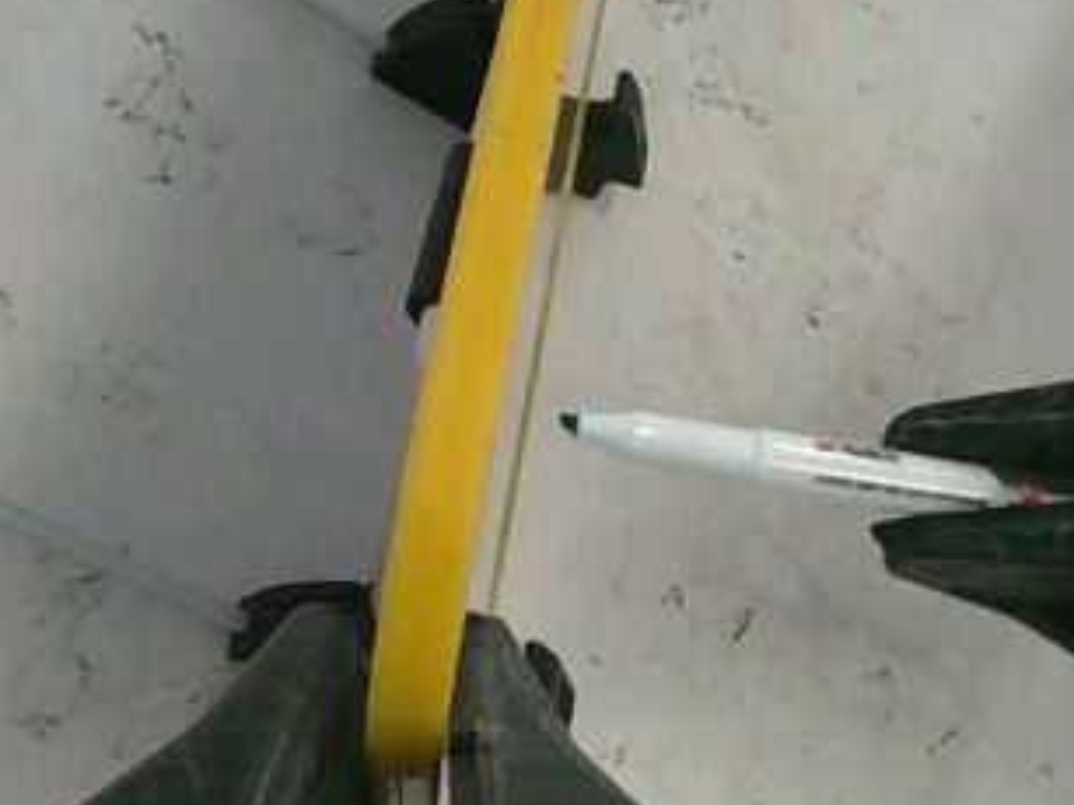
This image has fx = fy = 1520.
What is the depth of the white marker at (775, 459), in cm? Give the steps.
True size ≈ 7.7 cm
Opposite edges: (560, 421), (1015, 503)
Size in pixels = sqrt((1015 - 560)^2 + (503 - 421)^2) = 462 px
Distance = focal length * true size / size in pixels = 1520 * 7.7 / 462 = 25.3 cm
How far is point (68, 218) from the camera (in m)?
0.31
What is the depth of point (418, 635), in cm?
11.8
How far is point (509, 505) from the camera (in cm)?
35.6
